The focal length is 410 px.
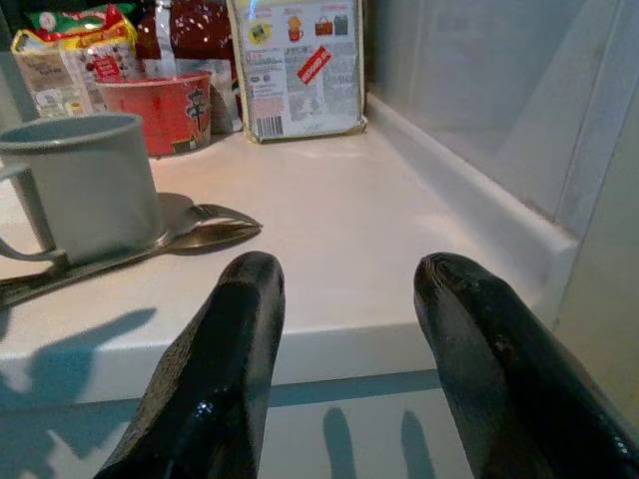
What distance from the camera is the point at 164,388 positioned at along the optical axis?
2.41 inches

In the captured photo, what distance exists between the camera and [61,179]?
221mm

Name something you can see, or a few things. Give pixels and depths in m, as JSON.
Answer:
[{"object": "grey mug", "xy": [85, 185], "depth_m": 0.227}]

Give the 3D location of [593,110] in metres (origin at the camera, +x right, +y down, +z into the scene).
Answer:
(0.111, -0.050, 0.161)

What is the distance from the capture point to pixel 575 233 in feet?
0.592

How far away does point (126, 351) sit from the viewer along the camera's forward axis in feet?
0.623

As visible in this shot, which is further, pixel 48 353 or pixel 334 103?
pixel 334 103

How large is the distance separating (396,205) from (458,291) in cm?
24.1

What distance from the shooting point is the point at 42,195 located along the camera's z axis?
8.83 inches

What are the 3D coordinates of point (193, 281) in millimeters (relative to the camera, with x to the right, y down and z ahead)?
(-73, 28, 235)

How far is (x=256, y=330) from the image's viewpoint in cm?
7.0

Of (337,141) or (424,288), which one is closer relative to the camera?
(424,288)

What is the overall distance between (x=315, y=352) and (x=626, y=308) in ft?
0.518

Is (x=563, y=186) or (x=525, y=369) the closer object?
(x=525, y=369)

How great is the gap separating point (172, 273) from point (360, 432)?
5.89 inches

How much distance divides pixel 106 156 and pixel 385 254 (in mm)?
175

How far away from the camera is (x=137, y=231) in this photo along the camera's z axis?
0.262 meters

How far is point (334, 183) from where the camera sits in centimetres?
36.3
